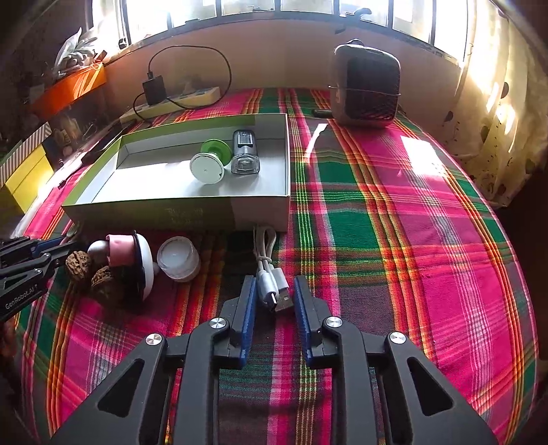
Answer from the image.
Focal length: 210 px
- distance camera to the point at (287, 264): 6 inches
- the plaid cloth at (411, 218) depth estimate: 6 inches
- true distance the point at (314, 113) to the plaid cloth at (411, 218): 10 inches
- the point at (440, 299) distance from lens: 4 inches
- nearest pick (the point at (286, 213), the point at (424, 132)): the point at (286, 213)
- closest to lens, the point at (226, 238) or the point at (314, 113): the point at (226, 238)
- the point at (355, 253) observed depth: 6 inches
